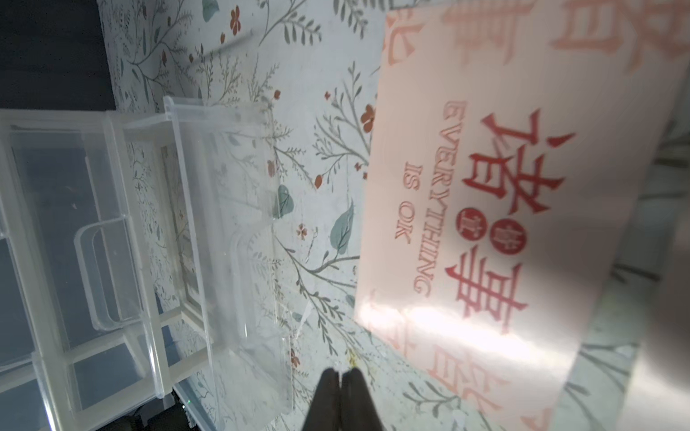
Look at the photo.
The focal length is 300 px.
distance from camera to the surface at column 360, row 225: 16 centimeters
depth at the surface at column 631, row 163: 8 centimeters
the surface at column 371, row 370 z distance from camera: 17 centimeters
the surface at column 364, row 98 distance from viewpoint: 14 centimeters
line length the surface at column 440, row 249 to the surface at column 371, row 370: 9 centimeters
